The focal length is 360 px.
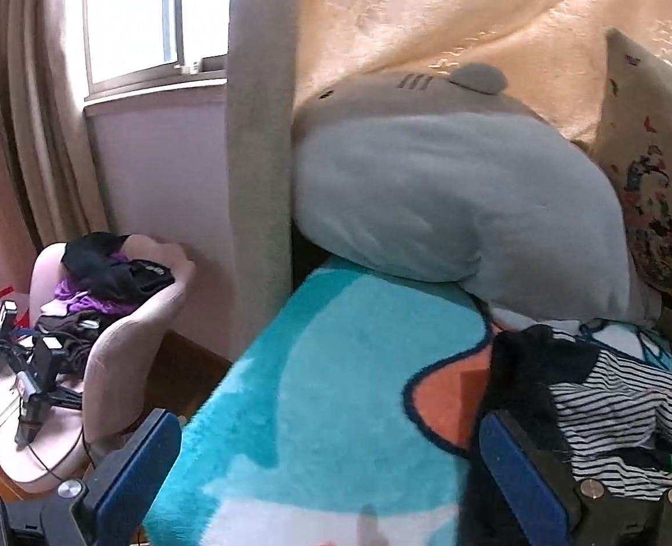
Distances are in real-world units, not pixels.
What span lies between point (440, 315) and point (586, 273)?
0.503ft

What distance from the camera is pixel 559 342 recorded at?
264 millimetres

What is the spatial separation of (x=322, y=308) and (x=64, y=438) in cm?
55.8

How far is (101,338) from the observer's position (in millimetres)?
458

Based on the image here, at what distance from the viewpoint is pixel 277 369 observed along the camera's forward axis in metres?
0.266

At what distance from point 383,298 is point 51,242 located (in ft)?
3.878

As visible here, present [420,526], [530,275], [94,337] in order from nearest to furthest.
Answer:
[420,526] → [530,275] → [94,337]

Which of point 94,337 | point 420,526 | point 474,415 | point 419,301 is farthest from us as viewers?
point 94,337

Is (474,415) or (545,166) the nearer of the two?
(474,415)

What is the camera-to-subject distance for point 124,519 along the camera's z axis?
6.0cm

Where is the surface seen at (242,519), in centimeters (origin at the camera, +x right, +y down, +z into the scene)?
(-5.7, 14.8, 17.1)

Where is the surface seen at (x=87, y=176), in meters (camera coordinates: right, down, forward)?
(-0.719, -0.303, 0.822)

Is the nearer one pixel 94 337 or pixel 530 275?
pixel 530 275

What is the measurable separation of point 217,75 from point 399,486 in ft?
2.471

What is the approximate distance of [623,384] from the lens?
9.77 inches

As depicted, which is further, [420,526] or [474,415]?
[474,415]

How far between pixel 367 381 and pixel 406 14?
12.97 inches

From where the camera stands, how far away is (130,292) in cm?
59.2

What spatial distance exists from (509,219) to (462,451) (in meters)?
0.191

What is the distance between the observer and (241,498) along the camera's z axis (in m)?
0.182

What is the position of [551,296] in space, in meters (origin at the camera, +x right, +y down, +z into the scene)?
(0.208, 0.018, 0.297)

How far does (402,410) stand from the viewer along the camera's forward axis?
24.0 cm

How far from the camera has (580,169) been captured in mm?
260
